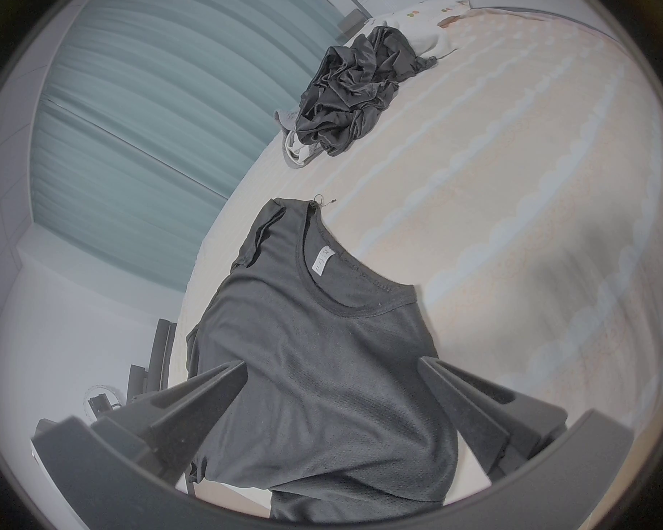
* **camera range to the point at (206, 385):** 0.06m
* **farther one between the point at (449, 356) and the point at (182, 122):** The point at (182, 122)
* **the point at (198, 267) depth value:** 0.95m
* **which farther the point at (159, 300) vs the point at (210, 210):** The point at (159, 300)
